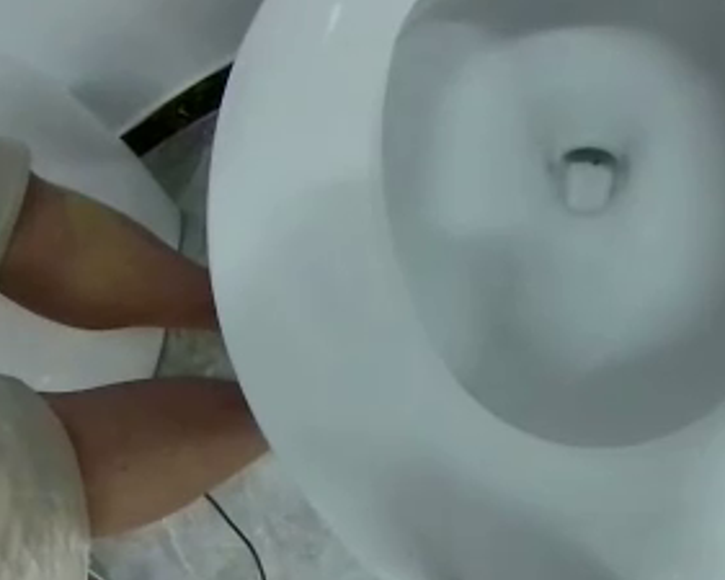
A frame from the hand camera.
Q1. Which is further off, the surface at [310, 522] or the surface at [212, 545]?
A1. The surface at [212, 545].

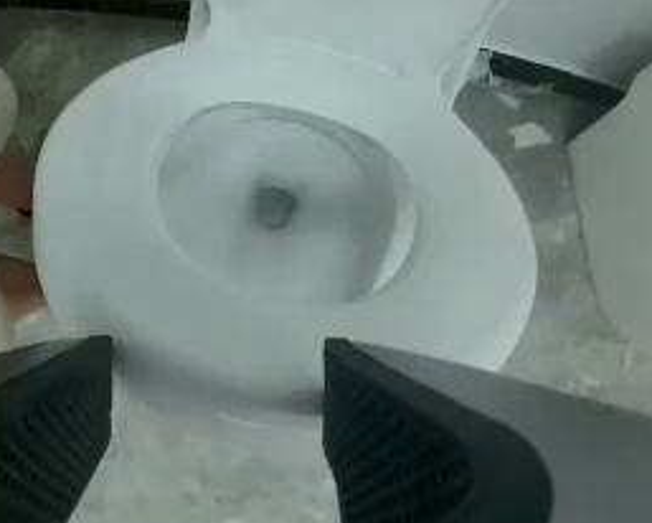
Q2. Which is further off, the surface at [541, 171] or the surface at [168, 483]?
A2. The surface at [541, 171].

